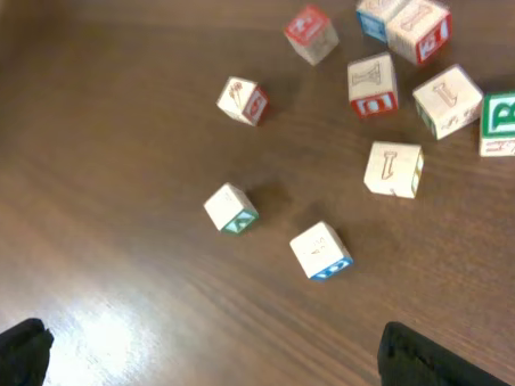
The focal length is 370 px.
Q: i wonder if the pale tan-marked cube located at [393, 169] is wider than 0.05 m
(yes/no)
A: No
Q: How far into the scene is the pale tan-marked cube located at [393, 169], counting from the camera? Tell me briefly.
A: About 0.250 m.
